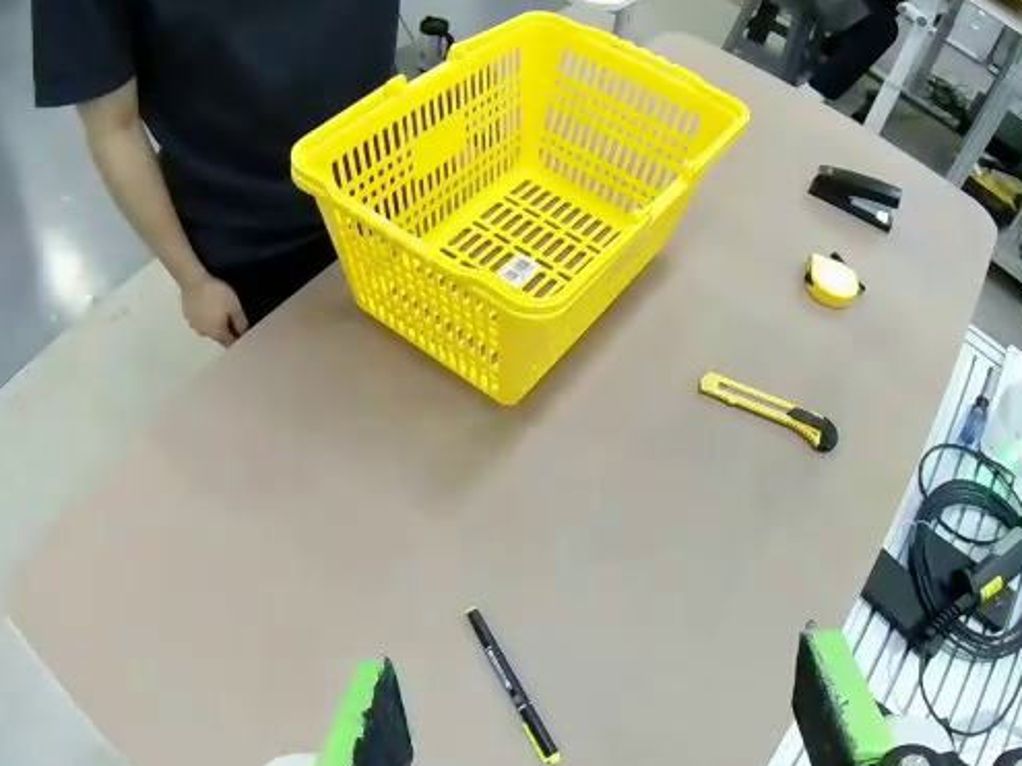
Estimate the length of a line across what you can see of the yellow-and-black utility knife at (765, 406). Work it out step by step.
True size ≈ 14.3 cm
Edge pixels: (705, 376), (836, 441)
Size in the image = √((836 − 705)² + (441 − 376)²) = 146 px
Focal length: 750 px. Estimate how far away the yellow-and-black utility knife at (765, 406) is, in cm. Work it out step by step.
Distance from the camera = focal length × true size ÷ size in the image = 750 × 14.3 ÷ 146 = 73.5 cm
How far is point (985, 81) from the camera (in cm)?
286.7
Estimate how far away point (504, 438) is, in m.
0.652
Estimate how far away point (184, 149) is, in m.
0.697
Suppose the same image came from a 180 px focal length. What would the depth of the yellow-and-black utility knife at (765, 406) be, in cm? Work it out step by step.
Distance from the camera = focal length × true size ÷ size in the image = 180 × 14.3 ÷ 146 = 17.6 cm
